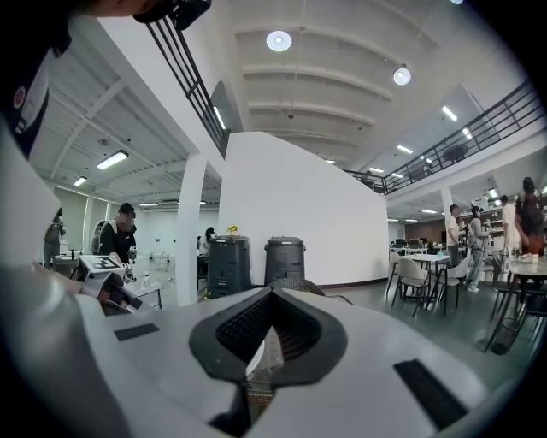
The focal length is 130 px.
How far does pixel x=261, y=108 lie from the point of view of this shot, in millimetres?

Its depth is about 3870 mm.

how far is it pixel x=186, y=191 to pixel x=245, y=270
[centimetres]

Just about 141.4 cm.

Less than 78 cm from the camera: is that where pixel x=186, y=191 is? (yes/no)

no

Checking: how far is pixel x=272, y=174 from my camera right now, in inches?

Maybe 99.8 in.

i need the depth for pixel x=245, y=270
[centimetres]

I'd estimate 174.3 cm.

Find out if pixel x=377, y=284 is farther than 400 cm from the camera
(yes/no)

no

